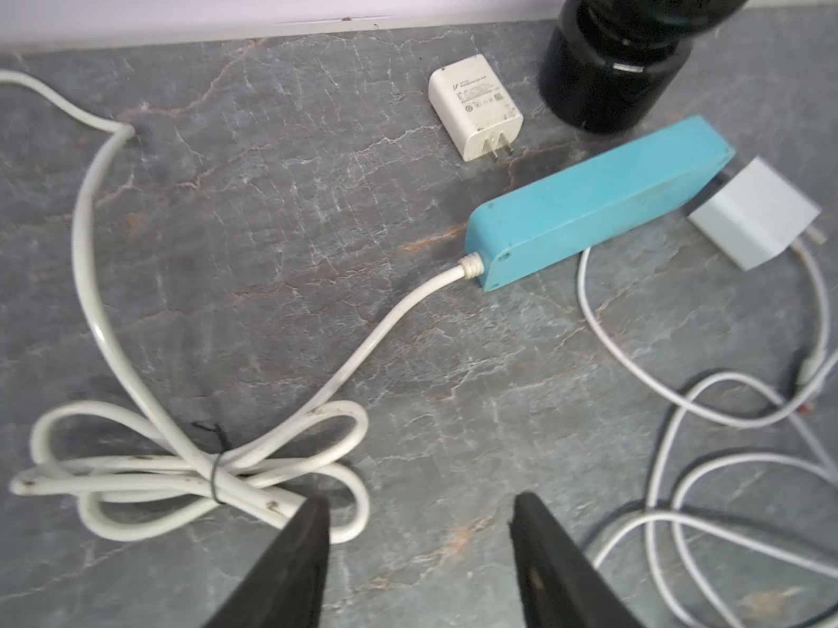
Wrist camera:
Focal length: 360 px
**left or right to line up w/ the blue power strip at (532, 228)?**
Right.

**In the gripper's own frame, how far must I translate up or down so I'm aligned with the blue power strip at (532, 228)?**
Up by 4.0 centimetres.

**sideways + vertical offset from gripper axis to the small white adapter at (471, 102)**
Right by 4.1 centimetres, then up by 9.8 centimetres.

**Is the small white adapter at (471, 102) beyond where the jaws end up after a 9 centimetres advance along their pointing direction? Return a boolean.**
True

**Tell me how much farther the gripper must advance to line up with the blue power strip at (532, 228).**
12.7 centimetres.

